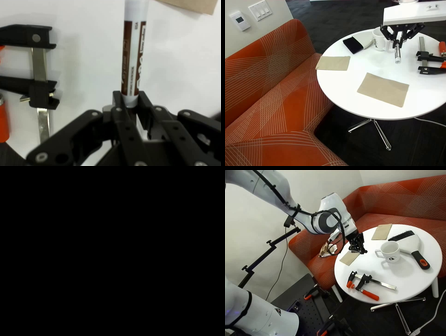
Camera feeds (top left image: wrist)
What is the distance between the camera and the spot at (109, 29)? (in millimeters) Depth: 221 millimeters.
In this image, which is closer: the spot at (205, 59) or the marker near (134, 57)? the marker near (134, 57)
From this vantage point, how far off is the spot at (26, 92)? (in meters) Looks like 0.235 meters.
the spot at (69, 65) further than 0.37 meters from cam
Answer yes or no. No
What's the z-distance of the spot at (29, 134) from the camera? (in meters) 0.293 meters.
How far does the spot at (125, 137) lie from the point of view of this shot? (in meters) About 0.090 meters.
